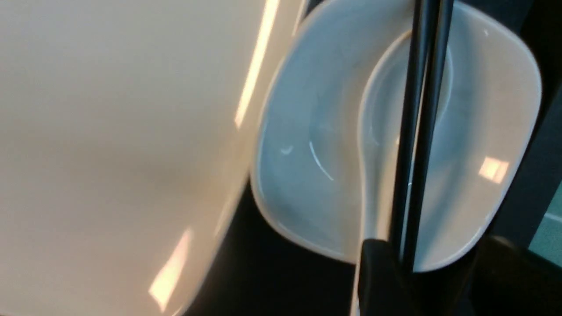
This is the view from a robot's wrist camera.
> I want to know how far the spot at pixel (403, 253) is from the camera. In cm, please.
Roughly 19.7 cm
> Depth of the spot at pixel (466, 293) from the viewer in cm?
Roughly 21.4 cm
> What depth would a depth sensor at the camera report for the spot at pixel (320, 74) in cm?
Roughly 18.6 cm
